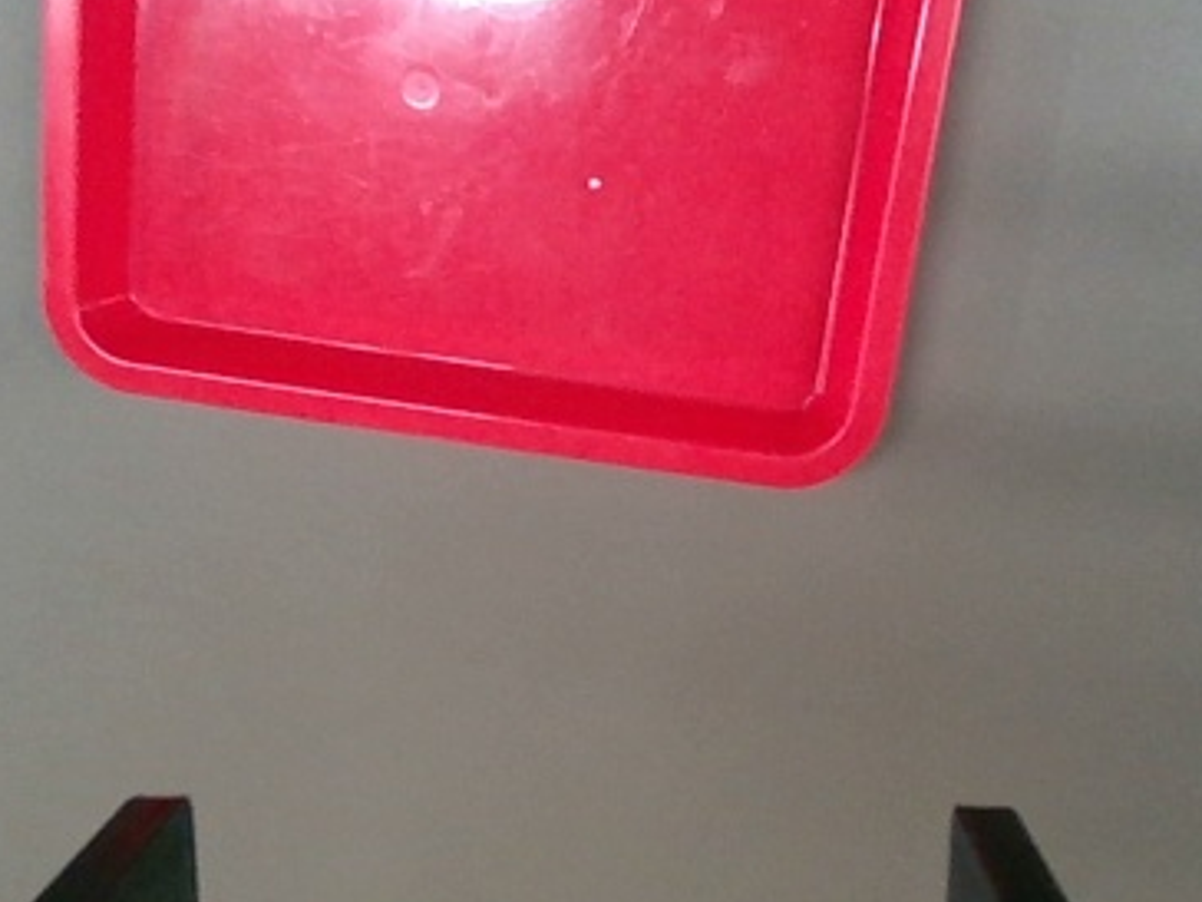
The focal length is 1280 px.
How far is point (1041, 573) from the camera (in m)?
0.541
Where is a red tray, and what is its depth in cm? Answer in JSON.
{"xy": [513, 120], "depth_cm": 49.9}
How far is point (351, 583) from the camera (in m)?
0.558
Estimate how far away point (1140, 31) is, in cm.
48.1
